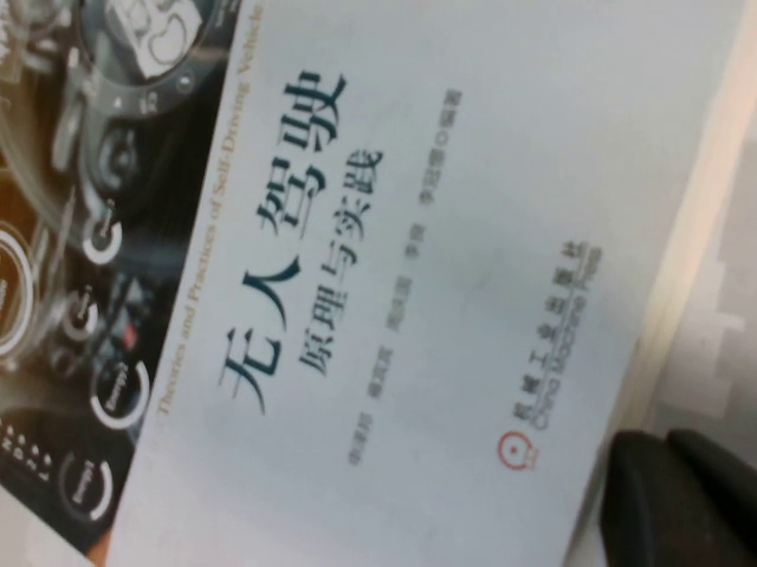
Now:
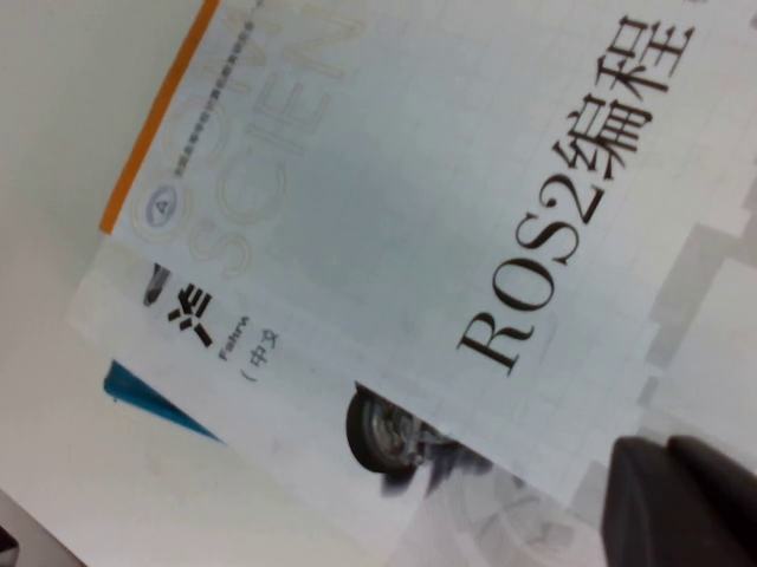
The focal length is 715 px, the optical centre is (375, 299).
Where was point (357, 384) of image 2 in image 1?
out of view
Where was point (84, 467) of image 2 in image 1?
out of view
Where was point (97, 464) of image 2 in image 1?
out of view
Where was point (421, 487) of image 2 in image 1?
out of view
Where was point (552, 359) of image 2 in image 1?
out of view
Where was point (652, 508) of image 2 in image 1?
on the gripper
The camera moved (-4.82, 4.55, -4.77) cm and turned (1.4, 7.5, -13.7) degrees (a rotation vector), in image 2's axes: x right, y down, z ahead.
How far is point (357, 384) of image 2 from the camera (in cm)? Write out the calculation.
In image 1: out of view, so can't triangulate
Depth ≈ 22.5 cm
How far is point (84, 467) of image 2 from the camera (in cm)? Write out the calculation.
In image 1: out of view, so can't triangulate
Depth ≈ 36.1 cm
